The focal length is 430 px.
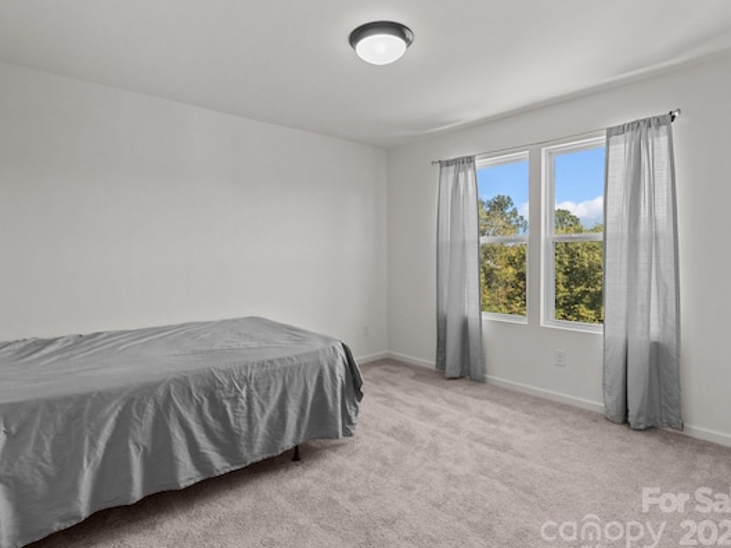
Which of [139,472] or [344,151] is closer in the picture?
[139,472]

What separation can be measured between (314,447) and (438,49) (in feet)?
8.43

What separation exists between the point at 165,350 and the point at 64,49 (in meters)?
1.87

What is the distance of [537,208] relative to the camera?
3.75m

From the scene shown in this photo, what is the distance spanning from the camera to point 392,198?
498cm

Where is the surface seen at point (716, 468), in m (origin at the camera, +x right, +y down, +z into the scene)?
(1.98, 1.10, 2.57)

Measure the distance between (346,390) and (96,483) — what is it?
4.66 feet

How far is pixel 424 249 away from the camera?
15.3 feet

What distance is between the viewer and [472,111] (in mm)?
3727

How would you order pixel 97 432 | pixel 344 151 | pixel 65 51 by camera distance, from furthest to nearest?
pixel 344 151, pixel 65 51, pixel 97 432

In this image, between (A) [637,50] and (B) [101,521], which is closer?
(B) [101,521]

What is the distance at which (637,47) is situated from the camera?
261cm

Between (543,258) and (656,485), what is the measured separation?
1883 millimetres

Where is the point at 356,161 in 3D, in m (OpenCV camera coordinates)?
(-0.11, -1.23, 4.72)

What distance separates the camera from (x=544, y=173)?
12.2ft

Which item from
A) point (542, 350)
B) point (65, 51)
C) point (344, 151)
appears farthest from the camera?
point (344, 151)

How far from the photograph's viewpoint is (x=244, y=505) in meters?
2.12

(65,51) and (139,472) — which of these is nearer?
(139,472)

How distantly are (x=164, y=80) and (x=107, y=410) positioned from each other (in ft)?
7.35

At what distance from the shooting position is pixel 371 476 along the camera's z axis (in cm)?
241

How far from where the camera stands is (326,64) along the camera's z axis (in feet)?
8.96

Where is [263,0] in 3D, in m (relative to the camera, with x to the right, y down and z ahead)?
(-0.49, -1.31, 2.04)

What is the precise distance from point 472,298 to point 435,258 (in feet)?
2.11
